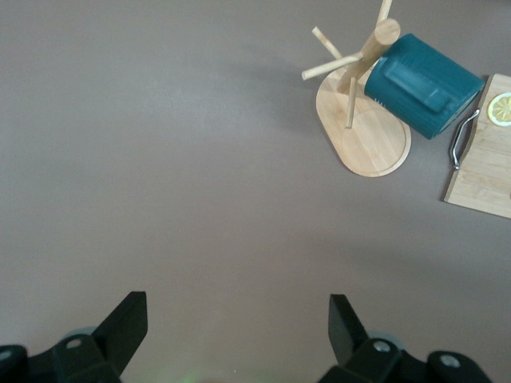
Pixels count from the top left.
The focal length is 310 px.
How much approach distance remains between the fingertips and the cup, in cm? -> 16.5
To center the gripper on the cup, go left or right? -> right
